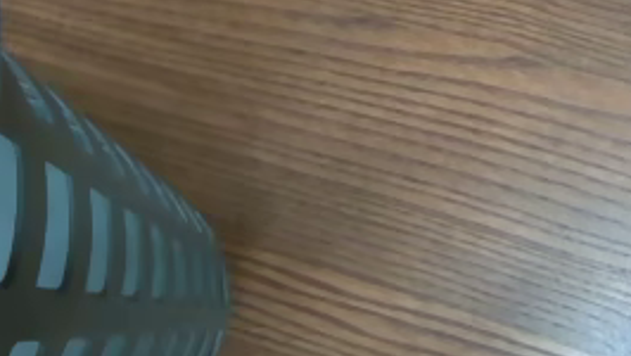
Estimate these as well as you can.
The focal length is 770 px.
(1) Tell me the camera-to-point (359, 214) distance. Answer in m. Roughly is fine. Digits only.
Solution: 0.36
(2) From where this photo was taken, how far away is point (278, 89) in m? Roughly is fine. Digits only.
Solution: 0.38
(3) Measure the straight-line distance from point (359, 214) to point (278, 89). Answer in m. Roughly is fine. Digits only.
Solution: 0.07
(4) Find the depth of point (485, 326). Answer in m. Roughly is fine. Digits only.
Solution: 0.34
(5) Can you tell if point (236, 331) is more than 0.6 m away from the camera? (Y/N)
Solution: N
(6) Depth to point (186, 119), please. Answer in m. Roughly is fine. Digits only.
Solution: 0.39
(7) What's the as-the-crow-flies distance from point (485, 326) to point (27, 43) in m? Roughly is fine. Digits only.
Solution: 0.27
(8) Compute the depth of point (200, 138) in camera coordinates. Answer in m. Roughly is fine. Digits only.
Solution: 0.38
